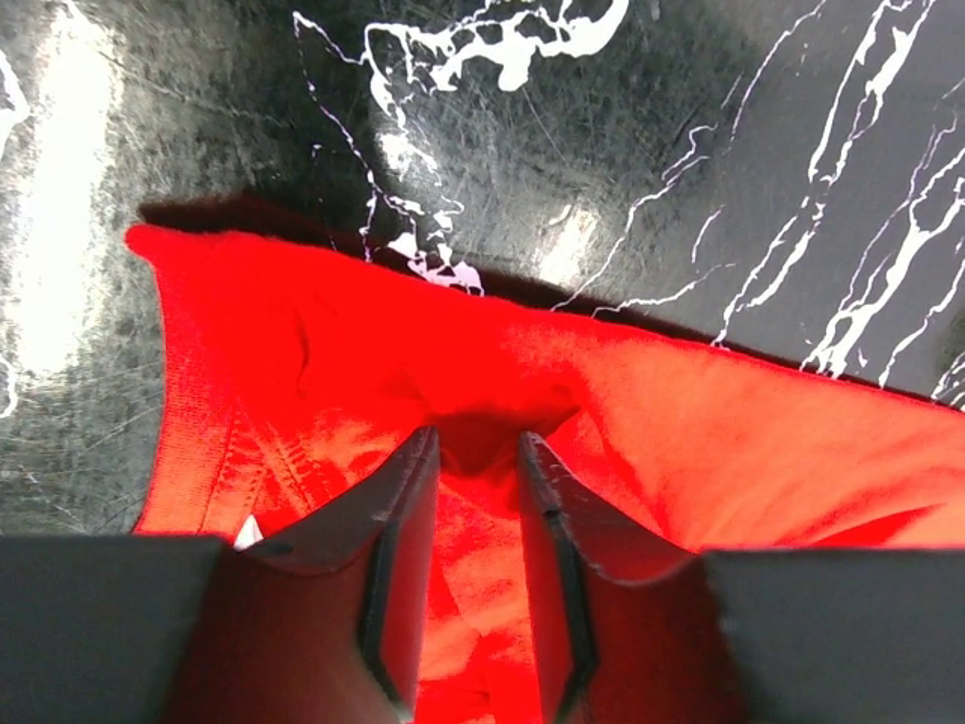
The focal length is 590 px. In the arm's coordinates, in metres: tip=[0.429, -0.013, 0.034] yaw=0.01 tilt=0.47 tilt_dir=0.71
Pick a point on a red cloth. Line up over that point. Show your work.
Red cloth: at (312, 355)
Going straight down, the gripper lands at: (462, 417)
Offset right in the image ≈ -0.035 m
Offset up in the image ≈ 0.027 m
Image right, in the arm's axes = (cos(yaw), sin(yaw)) = (cos(0.01), sin(0.01)) = (1.000, 0.010)
Image up, in the arm's axes = (-sin(yaw), cos(yaw)) = (-0.010, 1.000)
Move = offset right × image right + offset up × image up = -0.035 × (1.000, 0.010) + 0.027 × (-0.010, 1.000) = (-0.035, 0.027) m
Goal = tip + move = (0.429, -0.013) + (-0.035, 0.027) = (0.394, 0.014) m
Distance to move = √((-0.035)² + 0.027²) = 0.044 m
Lined up before moving (within 0.02 m)? 0.044 ≥ 0.02, so no
